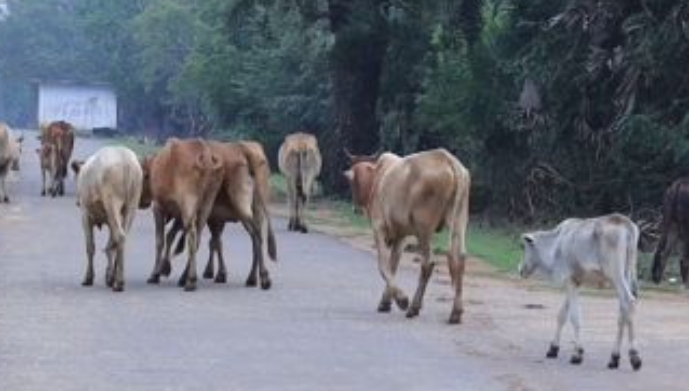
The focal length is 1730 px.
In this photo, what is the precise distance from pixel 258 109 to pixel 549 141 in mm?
20866

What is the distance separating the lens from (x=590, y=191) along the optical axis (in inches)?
1261

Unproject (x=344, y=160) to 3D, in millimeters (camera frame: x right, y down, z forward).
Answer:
(2, -807, 40545)

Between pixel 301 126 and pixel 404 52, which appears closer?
pixel 404 52

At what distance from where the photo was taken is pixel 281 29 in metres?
51.4

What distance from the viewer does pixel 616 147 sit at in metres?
29.9

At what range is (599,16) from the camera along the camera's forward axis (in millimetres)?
29049

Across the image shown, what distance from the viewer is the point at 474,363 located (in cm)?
1213

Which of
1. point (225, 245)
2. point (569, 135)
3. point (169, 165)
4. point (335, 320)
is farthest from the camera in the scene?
point (569, 135)

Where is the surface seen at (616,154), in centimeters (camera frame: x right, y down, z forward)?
(476, -72, 3017)

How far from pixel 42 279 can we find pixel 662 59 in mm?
13343

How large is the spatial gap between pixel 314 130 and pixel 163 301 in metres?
35.0

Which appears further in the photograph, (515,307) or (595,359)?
(515,307)

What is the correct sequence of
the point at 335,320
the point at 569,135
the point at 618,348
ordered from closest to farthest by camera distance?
1. the point at 618,348
2. the point at 335,320
3. the point at 569,135

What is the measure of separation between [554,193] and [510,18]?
4764 mm

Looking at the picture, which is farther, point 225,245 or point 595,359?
point 225,245

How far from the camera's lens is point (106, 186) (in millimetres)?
16947

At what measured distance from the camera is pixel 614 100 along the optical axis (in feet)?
98.6

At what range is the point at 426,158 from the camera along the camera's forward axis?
15150 mm

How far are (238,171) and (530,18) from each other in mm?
18517

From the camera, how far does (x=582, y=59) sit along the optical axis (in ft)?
104

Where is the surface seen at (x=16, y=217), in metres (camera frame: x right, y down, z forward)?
(-5.58, 0.37, 29.91)

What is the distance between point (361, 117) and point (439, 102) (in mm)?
3001
